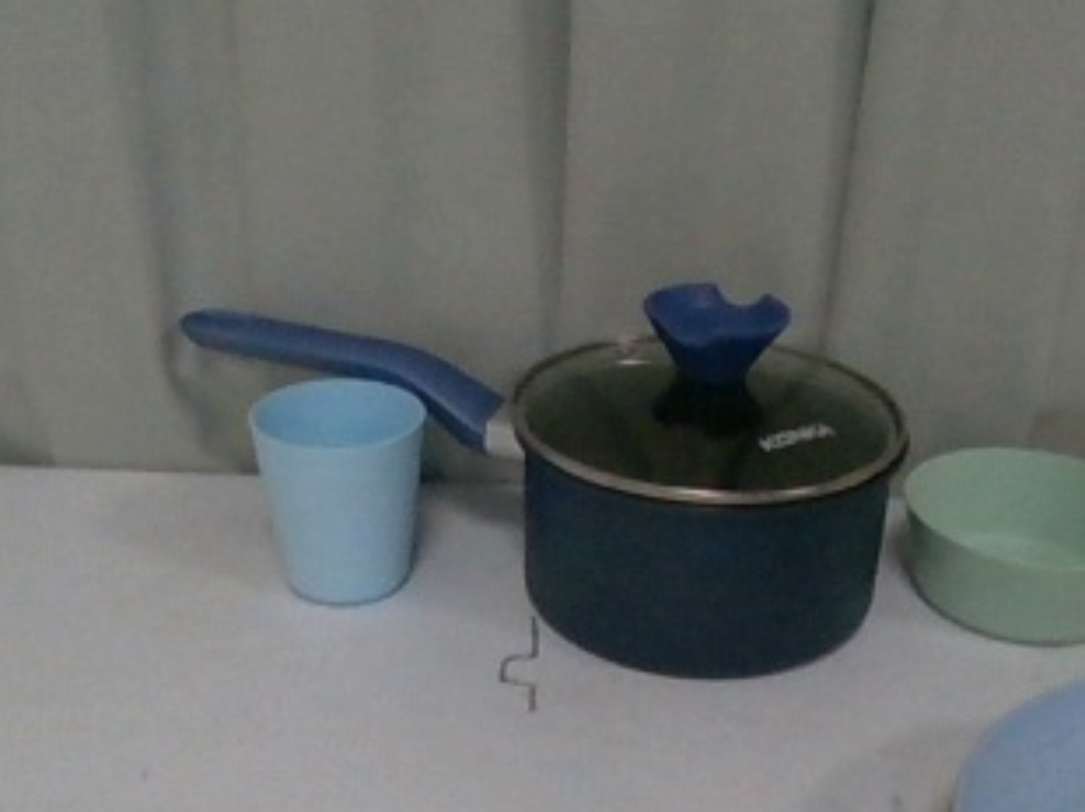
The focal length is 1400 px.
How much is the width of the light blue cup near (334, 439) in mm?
65 millimetres

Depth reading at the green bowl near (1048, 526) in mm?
678 millimetres

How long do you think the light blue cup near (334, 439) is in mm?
103 millimetres

